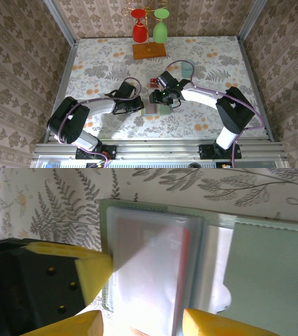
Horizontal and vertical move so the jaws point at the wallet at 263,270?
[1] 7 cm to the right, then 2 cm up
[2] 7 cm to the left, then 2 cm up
[1] 7 cm to the right, then 2 cm up
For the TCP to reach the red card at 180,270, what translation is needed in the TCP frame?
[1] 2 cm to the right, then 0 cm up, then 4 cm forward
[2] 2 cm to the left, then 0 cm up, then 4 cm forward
[1] 2 cm to the right, then 0 cm up, then 4 cm forward
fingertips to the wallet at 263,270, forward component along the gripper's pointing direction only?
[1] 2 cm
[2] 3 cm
[1] 2 cm
